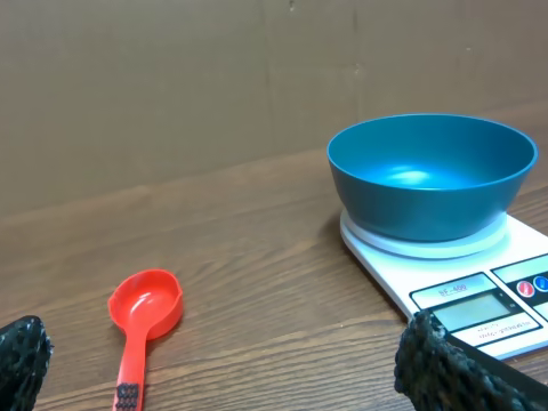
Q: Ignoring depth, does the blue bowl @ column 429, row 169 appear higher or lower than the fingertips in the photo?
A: higher
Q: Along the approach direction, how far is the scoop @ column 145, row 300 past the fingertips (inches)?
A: 7.8 inches
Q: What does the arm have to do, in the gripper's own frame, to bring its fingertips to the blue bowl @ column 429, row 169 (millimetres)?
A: right by 217 millimetres, down by 68 millimetres, forward by 307 millimetres
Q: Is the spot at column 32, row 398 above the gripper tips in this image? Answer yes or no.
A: no
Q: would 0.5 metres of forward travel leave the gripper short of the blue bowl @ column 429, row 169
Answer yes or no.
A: no
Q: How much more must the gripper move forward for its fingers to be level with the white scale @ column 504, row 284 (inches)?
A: 6.3 inches
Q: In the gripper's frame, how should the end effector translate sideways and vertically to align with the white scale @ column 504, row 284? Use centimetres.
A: right by 21.3 centimetres, down by 10.8 centimetres
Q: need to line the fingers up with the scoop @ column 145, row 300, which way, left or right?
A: left
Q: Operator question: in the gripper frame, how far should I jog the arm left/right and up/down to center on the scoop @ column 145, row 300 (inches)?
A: left by 3.0 inches, down by 6.1 inches
